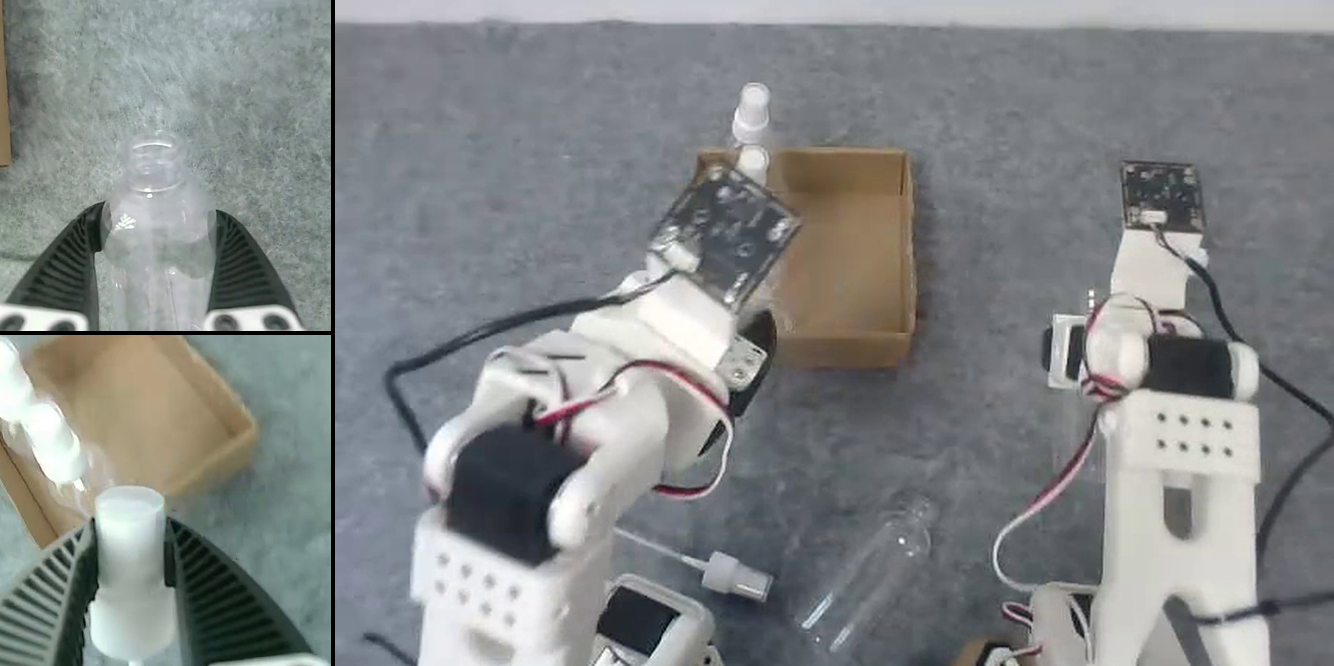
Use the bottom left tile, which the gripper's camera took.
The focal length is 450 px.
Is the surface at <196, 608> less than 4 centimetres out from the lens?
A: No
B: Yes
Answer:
A
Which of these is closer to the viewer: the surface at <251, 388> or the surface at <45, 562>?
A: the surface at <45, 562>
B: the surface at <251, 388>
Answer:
A
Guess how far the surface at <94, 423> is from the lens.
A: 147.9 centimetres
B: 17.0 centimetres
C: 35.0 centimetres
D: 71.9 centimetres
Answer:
C
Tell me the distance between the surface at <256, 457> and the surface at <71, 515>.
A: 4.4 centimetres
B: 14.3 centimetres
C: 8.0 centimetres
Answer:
B
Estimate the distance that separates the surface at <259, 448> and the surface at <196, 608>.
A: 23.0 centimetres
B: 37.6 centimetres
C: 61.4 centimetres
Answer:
A
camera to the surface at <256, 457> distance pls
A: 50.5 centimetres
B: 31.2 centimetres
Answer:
B
